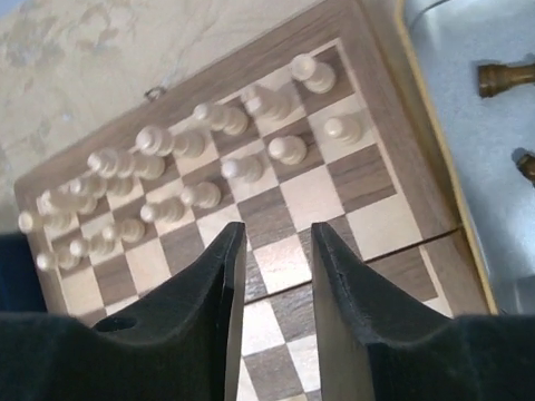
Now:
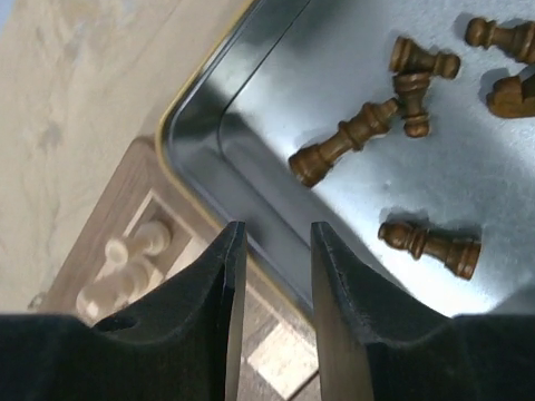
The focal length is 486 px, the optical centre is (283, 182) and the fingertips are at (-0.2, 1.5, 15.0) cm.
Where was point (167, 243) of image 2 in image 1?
[330, 87]
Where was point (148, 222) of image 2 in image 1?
[322, 62]
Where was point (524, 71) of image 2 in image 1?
out of view
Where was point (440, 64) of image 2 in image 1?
out of view
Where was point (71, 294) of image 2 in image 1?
[195, 103]
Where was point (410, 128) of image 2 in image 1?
out of view
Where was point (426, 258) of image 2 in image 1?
out of view
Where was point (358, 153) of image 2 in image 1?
out of view
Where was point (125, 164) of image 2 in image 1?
[323, 7]
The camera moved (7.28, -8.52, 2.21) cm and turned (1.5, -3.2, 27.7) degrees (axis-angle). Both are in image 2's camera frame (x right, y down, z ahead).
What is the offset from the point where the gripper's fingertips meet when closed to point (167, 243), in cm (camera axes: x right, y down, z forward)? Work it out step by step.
Match in image 1: (330, 87)
Lens distortion: small
With the camera's turn undone = (330, 87) rotated by (-1.5, 3.2, -27.7) degrees = (310, 82)
Parallax in y = 82 - 243 = -161 px
Pixels from centre = 82 - 182 = -100 px
Depth = (focal length * move down - pixels from centre * move ahead) / parallax = (486 * (-8.52) - (-100) * 2.21) / (-161) = (-4140.72 - (-221)) / (-161) = -3919.72 / (-161) = 24.3 cm
Right of the camera = (x - centre x) * depth / focal length = (167 - 283) * 24.3 / 486 = -5.8 cm
Down from the camera = (y - centre y) * depth / focal length = (243 - 182) * 24.3 / 486 = 3.0 cm
From the fingertips = (right, down, depth) - fingertips = (-5.8, 3.0, 24.3) - (-0.2, 1.5, 15.0) = (-5.6, 1.5, 9.3) cm
Between the fingers? no
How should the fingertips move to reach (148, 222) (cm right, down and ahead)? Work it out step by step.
Match in image 1: (322, 62)
Lens distortion: small
With the camera's turn undone = (322, 62) rotated by (-1.5, 3.2, -27.7) degrees = (291, 64)
Parallax in y = 64 - 222 = -158 px
Pixels from centre = 64 - 182 = -118 px
Depth = (focal length * move down - pixels from centre * move ahead) / parallax = (486 * (-8.52) - (-118) * 2.21) / (-158) = (-4140.72 - (-260.78)) / (-158) = -3879.94 / (-158) = 24.6 cm
Right of the camera = (x - centre x) * depth / focal length = (148 - 283) * 24.6 / 486 = -6.8 cm
Down from the camera = (y - centre y) * depth / focal length = (222 - 182) * 24.6 / 486 = 2.0 cm
From the fingertips = (right, down, depth) - fingertips = (-6.8, 2.0, 24.6) - (-0.2, 1.5, 15.0) = (-6.6, 0.5, 9.6) cm
Between the fingers? no
